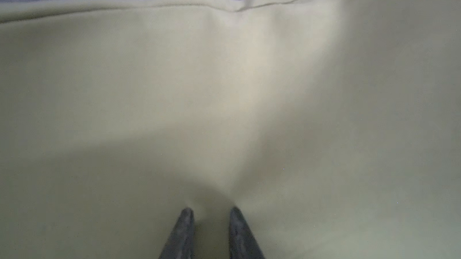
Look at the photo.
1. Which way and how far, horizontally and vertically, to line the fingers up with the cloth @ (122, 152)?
41 millimeters left / 29 millimeters up
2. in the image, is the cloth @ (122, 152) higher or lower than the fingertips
higher
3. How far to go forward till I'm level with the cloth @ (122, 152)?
14 millimeters
